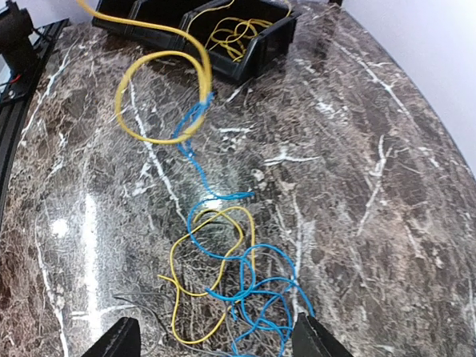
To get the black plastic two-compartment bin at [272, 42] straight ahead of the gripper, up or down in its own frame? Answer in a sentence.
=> In the gripper's frame, pointing straight at the black plastic two-compartment bin at [272, 42] requires the gripper to move up.
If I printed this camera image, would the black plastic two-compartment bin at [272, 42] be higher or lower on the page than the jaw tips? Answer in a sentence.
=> The black plastic two-compartment bin at [272, 42] is higher in the camera image.
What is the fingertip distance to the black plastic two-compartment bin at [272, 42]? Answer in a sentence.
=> From the fingertips, the distance to the black plastic two-compartment bin at [272, 42] comes to 38.2 centimeters.
